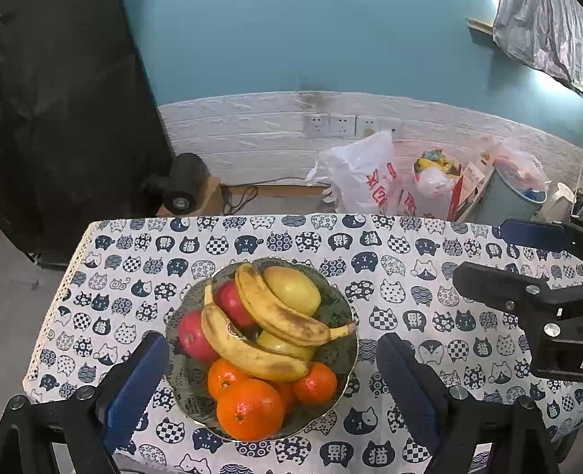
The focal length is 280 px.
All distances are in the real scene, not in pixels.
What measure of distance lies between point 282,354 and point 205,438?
152 mm

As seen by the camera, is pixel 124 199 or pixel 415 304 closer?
pixel 415 304

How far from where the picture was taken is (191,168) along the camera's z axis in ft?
2.99

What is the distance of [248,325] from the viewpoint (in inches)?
12.77

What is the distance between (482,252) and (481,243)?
1.7cm

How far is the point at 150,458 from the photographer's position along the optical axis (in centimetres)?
22.4

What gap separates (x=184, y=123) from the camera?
2.857 feet

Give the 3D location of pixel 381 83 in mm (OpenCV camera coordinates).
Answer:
(282, -472, 724)

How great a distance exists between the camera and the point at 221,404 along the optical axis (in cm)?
22.1

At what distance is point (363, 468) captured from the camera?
217mm

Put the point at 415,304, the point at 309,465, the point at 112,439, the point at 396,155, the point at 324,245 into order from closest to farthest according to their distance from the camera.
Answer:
the point at 112,439, the point at 309,465, the point at 415,304, the point at 324,245, the point at 396,155

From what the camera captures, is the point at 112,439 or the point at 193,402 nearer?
the point at 112,439

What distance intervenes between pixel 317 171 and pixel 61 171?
2.349 feet

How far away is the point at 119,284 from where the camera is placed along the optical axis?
0.42 metres

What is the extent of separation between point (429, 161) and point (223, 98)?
679mm

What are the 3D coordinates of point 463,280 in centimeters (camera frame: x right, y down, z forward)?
(8.8, 2.0, 12.0)

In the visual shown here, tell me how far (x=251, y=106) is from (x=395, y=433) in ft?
2.97

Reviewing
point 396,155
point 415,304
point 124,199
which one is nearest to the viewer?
point 415,304

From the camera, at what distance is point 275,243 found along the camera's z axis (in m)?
0.45

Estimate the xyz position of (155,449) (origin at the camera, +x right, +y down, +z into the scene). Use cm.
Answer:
(-16.4, 25.9, 23.3)

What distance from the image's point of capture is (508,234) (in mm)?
157

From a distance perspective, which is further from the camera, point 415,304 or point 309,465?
point 415,304

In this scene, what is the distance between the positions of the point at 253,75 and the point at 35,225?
2.601 feet
